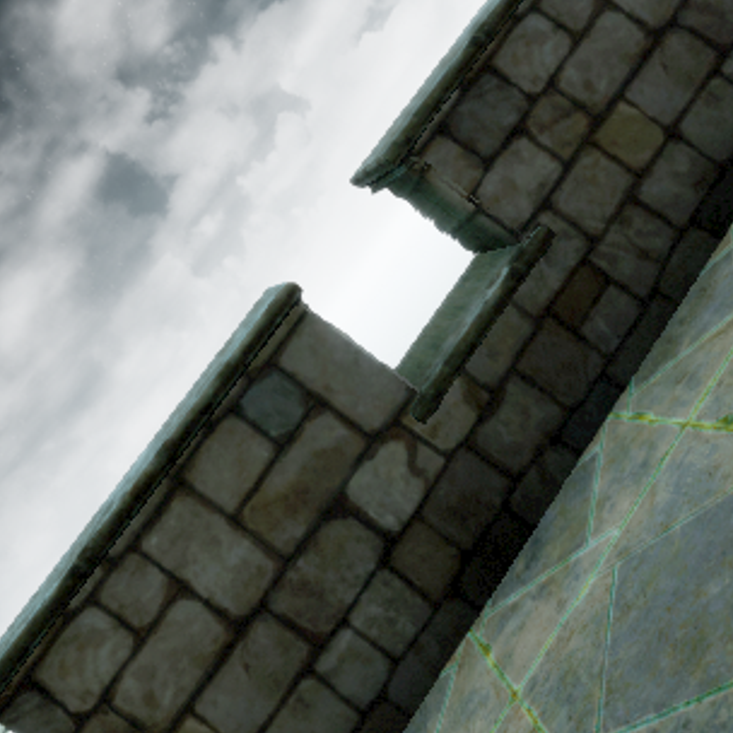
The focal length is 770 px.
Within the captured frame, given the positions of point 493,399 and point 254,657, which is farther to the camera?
point 493,399

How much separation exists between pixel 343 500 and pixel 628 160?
7.32 feet

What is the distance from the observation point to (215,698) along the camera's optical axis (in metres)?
3.52

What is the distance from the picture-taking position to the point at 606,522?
3186 mm

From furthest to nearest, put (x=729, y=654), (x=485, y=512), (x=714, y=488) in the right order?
(x=485, y=512), (x=714, y=488), (x=729, y=654)

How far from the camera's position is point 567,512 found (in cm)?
356

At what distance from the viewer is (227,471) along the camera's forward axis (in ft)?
11.7

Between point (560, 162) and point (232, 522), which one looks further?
point (560, 162)

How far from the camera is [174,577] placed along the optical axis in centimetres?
353

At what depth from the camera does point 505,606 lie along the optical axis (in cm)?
352

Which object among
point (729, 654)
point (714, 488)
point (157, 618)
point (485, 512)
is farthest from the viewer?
point (485, 512)

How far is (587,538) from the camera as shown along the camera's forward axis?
3.24 metres

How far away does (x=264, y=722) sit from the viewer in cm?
354

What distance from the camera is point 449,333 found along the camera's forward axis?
3.93 m

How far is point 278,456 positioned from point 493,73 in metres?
2.20

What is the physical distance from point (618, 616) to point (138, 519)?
2.04 metres

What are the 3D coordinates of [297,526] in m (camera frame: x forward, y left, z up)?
(3.61, 0.33, -0.72)

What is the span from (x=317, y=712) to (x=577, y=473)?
160 centimetres

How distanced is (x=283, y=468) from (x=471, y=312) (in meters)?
1.20

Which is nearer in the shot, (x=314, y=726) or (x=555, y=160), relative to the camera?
(x=314, y=726)

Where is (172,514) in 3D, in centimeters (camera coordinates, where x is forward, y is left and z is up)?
(353, 89, -66)

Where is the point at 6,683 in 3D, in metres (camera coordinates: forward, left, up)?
(3.38, 1.57, -1.35)

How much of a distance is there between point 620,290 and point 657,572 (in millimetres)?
1656
